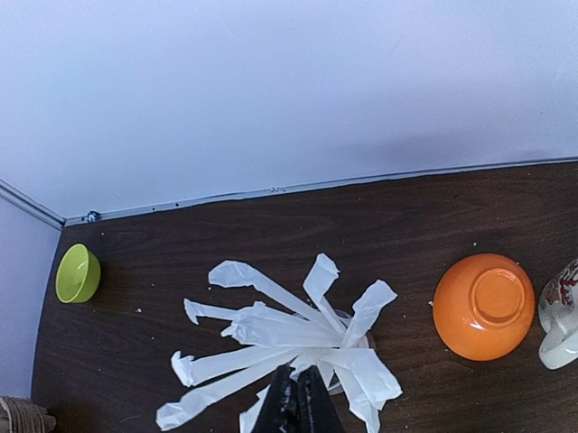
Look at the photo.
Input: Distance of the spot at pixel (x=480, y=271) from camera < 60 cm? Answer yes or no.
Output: Yes.
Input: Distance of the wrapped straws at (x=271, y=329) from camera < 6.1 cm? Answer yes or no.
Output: No.
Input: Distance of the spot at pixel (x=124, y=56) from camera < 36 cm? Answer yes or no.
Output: Yes.
